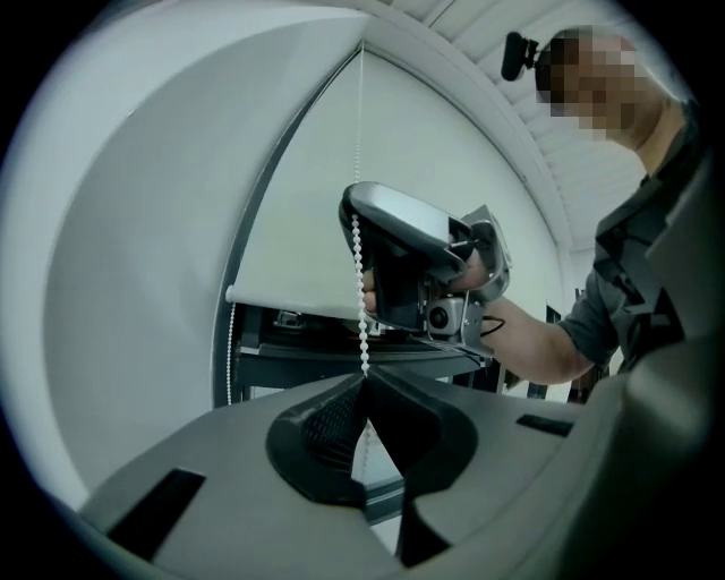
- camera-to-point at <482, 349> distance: 139 mm
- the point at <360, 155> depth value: 310 mm
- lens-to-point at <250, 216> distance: 232 mm
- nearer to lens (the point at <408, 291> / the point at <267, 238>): the point at <408, 291>
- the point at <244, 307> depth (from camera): 208 mm
